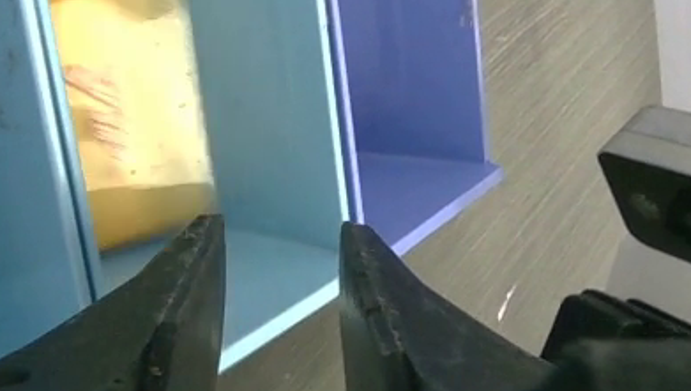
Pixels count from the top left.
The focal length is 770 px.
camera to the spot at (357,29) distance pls 258 millimeters.
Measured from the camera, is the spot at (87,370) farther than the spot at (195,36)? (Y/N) N.
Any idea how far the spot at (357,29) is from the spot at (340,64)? 82 millimeters.
